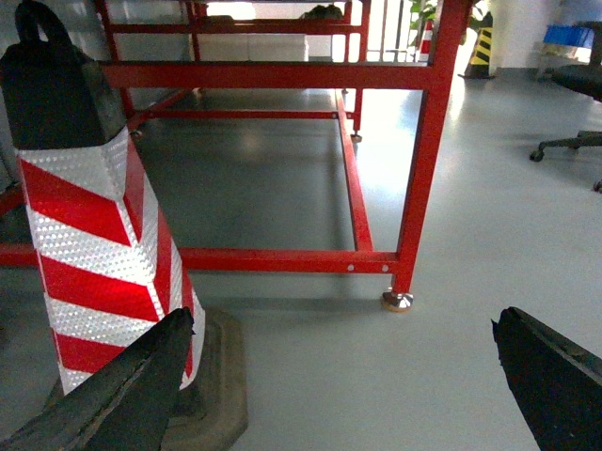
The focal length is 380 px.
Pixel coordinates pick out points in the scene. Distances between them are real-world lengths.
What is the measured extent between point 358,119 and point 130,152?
1639 mm

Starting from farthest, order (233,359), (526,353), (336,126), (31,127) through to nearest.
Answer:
(336,126)
(233,359)
(31,127)
(526,353)

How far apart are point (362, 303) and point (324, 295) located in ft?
0.337

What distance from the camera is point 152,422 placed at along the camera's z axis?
0.261 ft

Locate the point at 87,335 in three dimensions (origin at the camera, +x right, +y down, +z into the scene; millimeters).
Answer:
(-321, 151, 548)

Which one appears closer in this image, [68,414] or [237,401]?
[68,414]

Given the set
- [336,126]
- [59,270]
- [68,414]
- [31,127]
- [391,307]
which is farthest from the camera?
[336,126]

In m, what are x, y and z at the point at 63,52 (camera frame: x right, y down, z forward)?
(-0.270, -0.201, 0.416)

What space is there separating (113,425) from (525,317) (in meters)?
0.093

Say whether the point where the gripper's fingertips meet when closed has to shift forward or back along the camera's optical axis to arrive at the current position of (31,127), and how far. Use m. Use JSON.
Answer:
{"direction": "forward", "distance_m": 0.329}

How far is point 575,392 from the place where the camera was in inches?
2.97

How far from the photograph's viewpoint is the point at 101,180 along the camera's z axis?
46.7cm

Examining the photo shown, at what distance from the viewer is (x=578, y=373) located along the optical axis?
7.6 cm

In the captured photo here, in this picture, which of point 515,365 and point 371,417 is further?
point 371,417

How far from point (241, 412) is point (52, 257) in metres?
0.405

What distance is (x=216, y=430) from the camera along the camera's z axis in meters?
0.643

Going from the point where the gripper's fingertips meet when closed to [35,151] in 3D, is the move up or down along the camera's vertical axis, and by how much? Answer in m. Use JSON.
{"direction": "up", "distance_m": 0.118}

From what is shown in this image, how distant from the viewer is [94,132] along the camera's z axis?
1.471ft

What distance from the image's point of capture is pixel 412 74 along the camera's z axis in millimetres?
637

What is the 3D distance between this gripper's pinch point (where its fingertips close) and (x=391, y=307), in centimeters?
86.5

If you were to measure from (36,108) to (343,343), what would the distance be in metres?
0.696

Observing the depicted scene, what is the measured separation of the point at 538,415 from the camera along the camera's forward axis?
0.280 feet

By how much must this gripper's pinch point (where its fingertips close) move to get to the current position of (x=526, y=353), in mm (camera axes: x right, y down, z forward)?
(42, 6, -13)

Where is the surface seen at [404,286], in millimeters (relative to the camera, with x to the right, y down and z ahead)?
(235, 129, 910)

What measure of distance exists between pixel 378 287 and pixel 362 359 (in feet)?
0.805

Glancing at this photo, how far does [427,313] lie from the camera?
0.929 meters

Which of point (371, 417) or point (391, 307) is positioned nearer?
point (371, 417)
